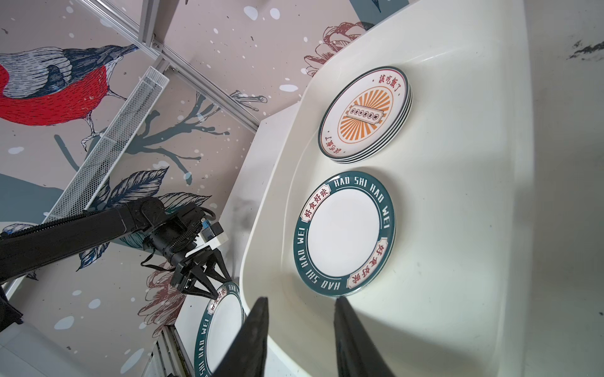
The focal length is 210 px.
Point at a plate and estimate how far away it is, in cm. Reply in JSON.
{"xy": [344, 231], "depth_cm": 33.5}
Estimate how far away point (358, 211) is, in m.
0.330
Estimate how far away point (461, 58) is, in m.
0.313
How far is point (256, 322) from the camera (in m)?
0.076
